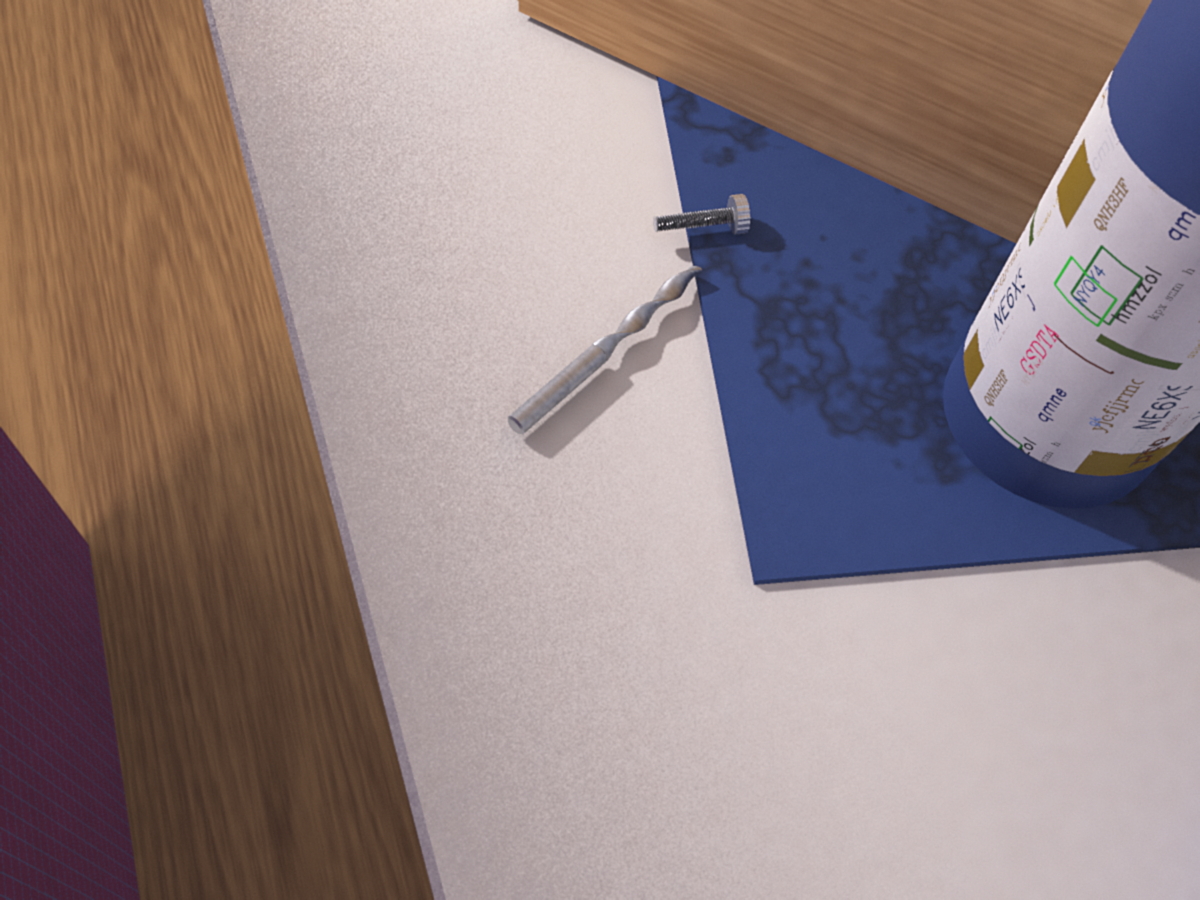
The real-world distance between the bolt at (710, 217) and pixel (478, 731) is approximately 0.135 m.
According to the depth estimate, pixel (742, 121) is 0.312 m from the camera.
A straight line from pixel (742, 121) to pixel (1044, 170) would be 0.079 m long.
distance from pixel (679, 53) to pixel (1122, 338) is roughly 0.148 m
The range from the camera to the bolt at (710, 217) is 0.287 m.
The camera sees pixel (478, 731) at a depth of 0.229 m.
